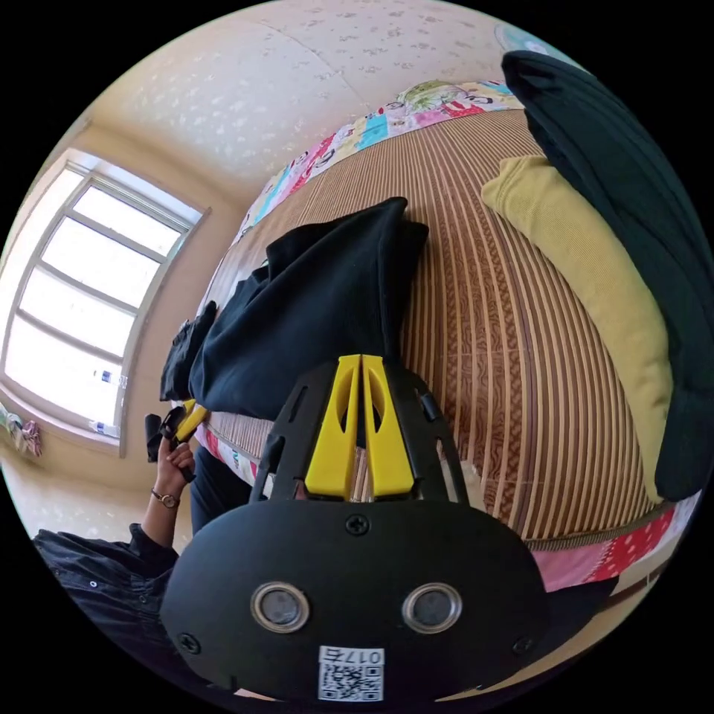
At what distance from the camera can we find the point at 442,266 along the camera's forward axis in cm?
20.8

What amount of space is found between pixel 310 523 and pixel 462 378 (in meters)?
0.160

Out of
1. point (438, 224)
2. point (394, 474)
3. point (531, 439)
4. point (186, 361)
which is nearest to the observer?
point (394, 474)

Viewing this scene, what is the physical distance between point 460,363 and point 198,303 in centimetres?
173.6

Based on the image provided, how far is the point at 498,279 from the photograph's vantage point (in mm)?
164

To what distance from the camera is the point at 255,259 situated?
588mm

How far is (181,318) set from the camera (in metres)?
1.173

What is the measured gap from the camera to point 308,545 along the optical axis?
0.128 ft

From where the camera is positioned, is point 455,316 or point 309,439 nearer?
point 309,439

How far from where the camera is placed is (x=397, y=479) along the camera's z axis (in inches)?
2.42

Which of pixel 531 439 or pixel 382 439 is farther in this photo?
pixel 531 439

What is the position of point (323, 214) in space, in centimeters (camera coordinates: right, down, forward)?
(-7.8, -35.8, 41.9)

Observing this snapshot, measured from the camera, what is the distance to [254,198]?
1.345 metres

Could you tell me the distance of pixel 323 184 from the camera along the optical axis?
19.99 inches

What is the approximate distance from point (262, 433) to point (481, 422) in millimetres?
286

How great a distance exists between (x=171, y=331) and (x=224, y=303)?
98.0cm

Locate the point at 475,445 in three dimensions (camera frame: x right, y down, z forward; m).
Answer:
(0.093, 0.062, 0.139)

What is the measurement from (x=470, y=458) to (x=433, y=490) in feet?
0.354

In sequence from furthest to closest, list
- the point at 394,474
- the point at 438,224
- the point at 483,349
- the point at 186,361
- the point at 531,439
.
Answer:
the point at 186,361, the point at 438,224, the point at 483,349, the point at 531,439, the point at 394,474

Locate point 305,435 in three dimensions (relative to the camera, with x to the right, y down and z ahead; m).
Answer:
(-0.019, 0.026, 0.074)

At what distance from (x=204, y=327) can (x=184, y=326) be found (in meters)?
0.175

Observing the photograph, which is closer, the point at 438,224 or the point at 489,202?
the point at 489,202

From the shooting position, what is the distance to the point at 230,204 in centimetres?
132.7
